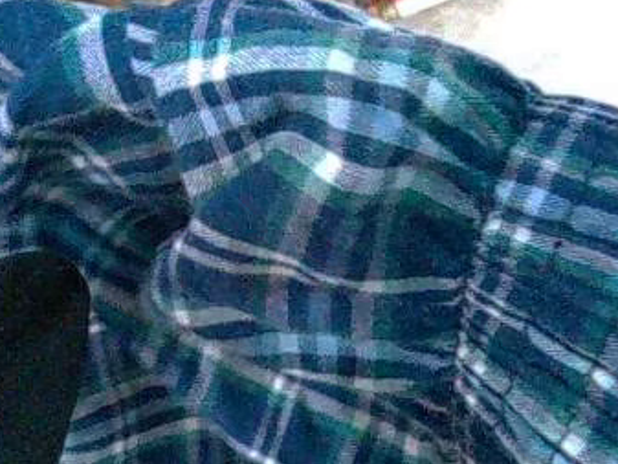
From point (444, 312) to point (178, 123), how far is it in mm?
35

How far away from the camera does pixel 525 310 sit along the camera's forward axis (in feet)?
0.244

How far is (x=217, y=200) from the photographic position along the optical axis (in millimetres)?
82

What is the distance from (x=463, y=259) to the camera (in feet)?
0.256

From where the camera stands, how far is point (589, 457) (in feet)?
0.230

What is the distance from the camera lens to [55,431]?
0.268 ft

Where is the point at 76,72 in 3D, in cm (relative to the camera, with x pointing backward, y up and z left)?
(-8.2, 1.8, 2.6)

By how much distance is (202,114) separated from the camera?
78 millimetres

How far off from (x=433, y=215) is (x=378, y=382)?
22mm

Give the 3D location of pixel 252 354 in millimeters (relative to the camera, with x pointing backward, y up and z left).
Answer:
(-93, -15, 7)

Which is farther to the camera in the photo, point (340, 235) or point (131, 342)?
point (131, 342)

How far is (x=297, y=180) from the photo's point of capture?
3.06 inches

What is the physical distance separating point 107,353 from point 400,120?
56 millimetres

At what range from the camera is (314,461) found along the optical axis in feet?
0.318

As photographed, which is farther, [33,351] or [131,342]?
[131,342]

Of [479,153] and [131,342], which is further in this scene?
[131,342]

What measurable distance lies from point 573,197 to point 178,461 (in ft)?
0.227

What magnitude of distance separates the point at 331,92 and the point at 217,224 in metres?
0.020

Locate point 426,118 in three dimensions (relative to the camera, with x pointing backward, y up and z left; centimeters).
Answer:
(-7.4, 1.1, -1.1)

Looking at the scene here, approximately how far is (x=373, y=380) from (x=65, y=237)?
44 millimetres

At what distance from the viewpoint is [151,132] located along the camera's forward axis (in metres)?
0.087
